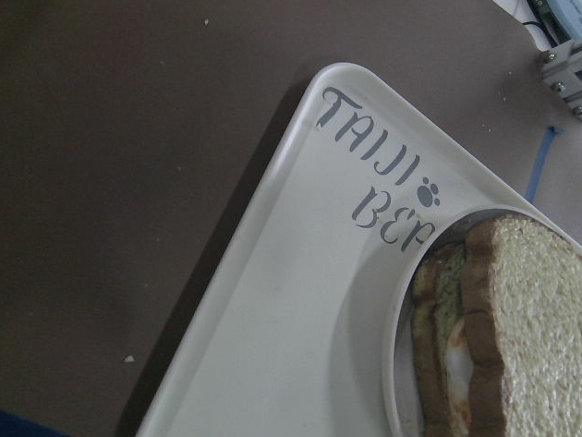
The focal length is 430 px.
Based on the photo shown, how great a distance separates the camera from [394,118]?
282 mm

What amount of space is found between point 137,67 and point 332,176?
0.393 ft

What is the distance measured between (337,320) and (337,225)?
54 mm

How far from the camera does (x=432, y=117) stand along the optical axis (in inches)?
11.92

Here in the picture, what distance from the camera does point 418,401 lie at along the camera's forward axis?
0.26 meters

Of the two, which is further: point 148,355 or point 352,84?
point 352,84

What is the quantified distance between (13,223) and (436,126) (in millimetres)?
247

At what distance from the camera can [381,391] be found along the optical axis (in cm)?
24.8

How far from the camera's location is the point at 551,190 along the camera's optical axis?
13.82 inches

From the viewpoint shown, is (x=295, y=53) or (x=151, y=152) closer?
(x=151, y=152)

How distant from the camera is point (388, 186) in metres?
0.27

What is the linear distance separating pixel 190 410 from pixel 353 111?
192mm

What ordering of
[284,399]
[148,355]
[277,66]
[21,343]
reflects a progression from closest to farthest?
1. [21,343]
2. [148,355]
3. [284,399]
4. [277,66]

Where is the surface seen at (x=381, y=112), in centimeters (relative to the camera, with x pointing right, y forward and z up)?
(5.8, 27.8, 6.9)

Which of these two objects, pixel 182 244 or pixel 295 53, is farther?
pixel 295 53

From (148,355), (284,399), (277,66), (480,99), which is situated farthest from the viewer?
(480,99)

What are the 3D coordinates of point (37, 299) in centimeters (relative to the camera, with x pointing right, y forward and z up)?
(-10.7, 18.2, -3.4)

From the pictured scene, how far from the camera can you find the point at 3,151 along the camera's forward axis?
7.26 inches

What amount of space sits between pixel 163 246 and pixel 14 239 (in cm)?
6.1

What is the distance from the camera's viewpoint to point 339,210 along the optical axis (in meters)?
0.25

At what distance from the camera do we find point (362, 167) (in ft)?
0.88

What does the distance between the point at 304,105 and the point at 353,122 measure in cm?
3.8

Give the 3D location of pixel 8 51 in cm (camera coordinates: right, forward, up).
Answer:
(-12.5, 19.1, 7.4)
